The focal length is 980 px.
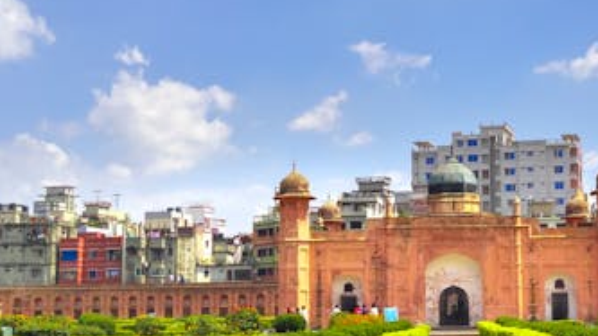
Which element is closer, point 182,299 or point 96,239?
point 182,299

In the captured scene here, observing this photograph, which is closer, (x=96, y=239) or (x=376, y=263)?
(x=376, y=263)

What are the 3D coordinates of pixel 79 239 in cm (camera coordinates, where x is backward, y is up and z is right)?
(-7532, -538, -1620)

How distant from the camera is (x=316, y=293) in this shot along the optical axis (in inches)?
1953

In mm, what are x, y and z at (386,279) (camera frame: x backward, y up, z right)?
(-48154, -5507, 4366)

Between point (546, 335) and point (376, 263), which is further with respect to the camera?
point (376, 263)

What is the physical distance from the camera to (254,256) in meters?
75.2

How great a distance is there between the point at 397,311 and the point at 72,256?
3490 cm

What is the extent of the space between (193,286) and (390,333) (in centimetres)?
3288

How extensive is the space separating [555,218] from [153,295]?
3182cm

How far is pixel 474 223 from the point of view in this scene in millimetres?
47840

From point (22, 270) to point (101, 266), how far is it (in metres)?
5.62

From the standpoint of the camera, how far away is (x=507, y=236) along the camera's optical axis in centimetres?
4768

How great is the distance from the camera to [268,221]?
74220 millimetres

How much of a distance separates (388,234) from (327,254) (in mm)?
3463

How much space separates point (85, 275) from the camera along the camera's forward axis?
245 ft

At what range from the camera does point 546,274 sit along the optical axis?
1889 inches

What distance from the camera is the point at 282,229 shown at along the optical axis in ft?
164

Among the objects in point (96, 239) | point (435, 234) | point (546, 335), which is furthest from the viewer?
point (96, 239)

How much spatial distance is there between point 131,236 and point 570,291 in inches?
1557

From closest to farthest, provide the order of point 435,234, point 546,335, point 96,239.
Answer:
point 546,335
point 435,234
point 96,239

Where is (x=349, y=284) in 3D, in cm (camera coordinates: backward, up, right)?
(-4969, -593, 259)

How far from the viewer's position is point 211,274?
79770 millimetres
